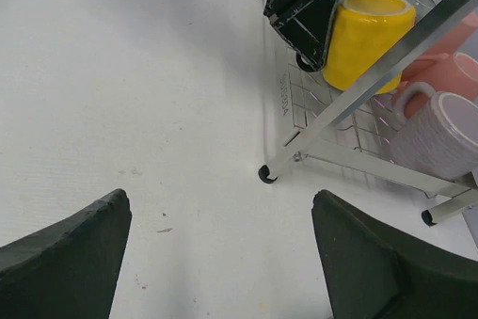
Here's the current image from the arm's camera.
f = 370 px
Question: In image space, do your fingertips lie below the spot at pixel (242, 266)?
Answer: No.

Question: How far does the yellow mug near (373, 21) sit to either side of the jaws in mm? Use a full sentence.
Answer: The left/right displacement of the yellow mug near (373, 21) relative to the tool tip is 146 mm right.

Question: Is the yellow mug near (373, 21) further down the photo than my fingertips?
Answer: No.

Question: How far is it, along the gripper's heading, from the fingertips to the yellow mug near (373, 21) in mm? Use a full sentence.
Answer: The axial distance from the jaws to the yellow mug near (373, 21) is 248 mm.

